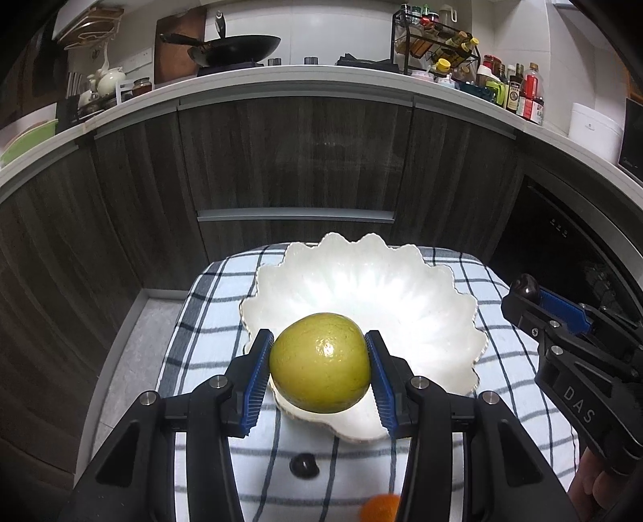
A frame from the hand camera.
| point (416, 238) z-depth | 73.4 centimetres. |
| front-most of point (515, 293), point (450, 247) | Point (515, 293). |
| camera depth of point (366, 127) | 51.4 centimetres. |
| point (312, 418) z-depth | 18.2 centimetres. |
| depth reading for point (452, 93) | 41.0 centimetres. |
